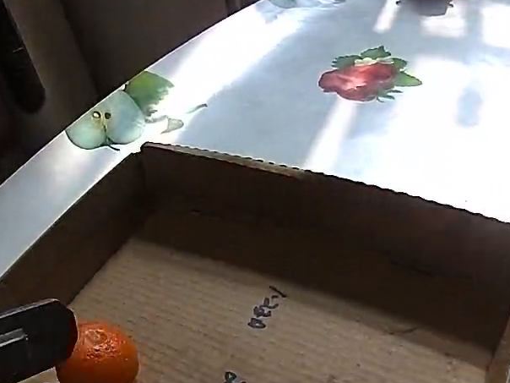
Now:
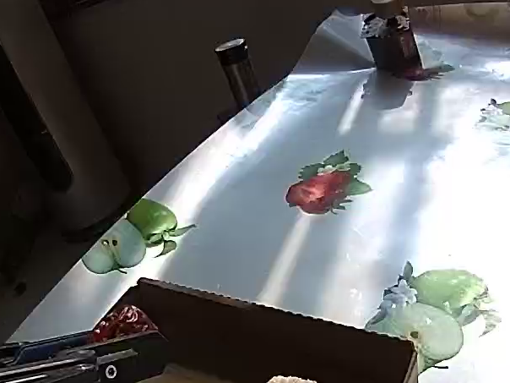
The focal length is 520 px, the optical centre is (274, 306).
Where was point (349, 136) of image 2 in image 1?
[389, 35]
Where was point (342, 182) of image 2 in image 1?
[386, 73]
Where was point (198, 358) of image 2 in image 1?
[215, 246]
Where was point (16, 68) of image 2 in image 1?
out of view
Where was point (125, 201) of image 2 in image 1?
hidden
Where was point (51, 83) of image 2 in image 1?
out of view
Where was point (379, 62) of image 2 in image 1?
out of view
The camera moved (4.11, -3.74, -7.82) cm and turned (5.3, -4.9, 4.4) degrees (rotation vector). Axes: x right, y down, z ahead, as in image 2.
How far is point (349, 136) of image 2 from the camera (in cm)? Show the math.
In image 1: (389, 35)
Lens distortion: too large to triangulate
Depth by eye ~ 48.2 cm
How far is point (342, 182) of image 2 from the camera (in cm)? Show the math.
In image 1: (386, 73)
Lens distortion: too large to triangulate
Depth by eye ~ 42.9 cm
